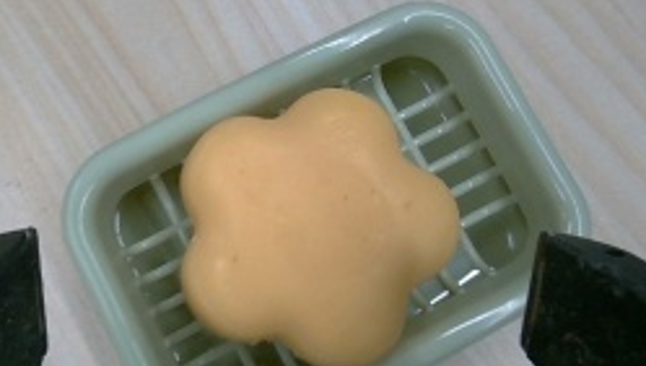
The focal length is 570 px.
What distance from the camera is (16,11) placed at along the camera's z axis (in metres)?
0.171

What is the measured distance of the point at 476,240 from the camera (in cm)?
17.0

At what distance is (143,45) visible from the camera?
0.575 ft

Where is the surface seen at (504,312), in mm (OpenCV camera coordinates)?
(44, 32, 146)

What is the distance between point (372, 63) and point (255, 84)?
35mm

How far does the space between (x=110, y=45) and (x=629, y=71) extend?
0.167 metres

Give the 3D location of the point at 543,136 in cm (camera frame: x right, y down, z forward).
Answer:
(5.7, -1.2, 15.9)

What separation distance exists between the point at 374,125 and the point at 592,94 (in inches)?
4.01

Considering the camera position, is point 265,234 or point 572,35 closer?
point 265,234

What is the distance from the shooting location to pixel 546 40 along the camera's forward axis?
198mm

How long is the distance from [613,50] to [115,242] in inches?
6.65

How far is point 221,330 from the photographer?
0.117m

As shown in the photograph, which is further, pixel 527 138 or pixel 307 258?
pixel 527 138

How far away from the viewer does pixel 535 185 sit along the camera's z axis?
16.1 centimetres

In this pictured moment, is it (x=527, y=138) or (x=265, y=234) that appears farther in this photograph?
(x=527, y=138)

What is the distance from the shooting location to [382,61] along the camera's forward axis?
0.165m

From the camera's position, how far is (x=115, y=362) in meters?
0.156

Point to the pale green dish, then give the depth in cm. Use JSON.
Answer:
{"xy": [115, 188], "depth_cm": 13.8}
